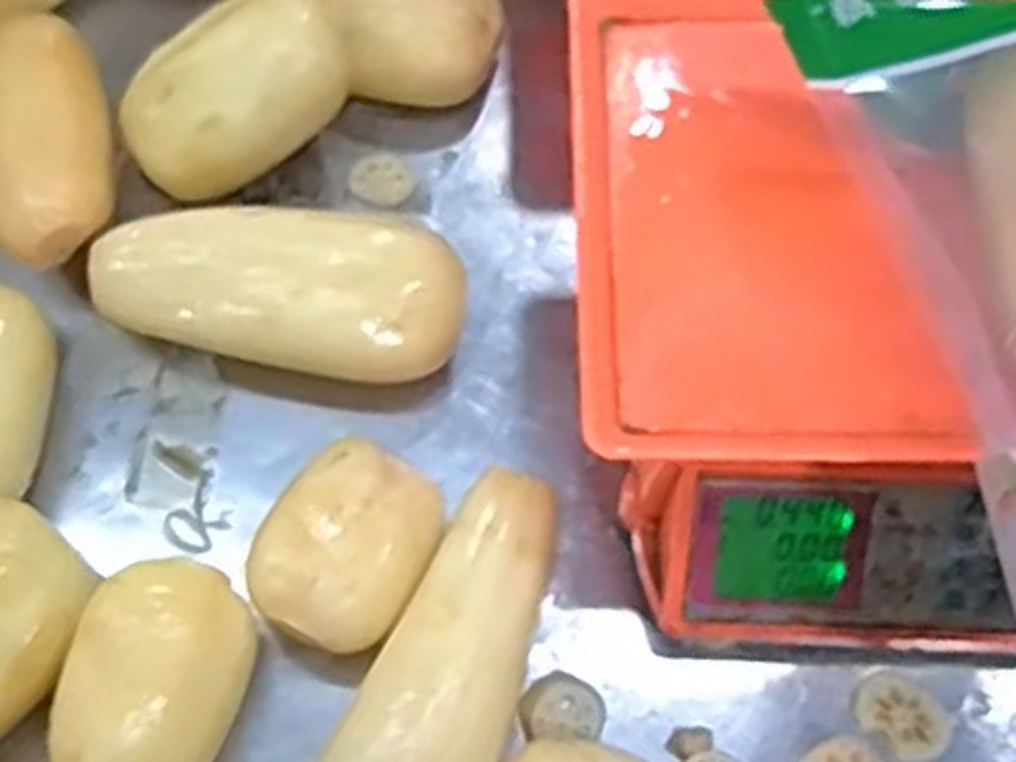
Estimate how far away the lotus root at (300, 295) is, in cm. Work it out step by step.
Opposite edges: (87, 272), (466, 310)
Real span ≈ 19.3 cm
Apparent span = √((466 − 87)² + (310 − 272)²) = 381 px
Focal length ≈ 1250 px
Depth = focal length × real span / apparent span = 1250 × 19.3 / 381 = 63.3 cm
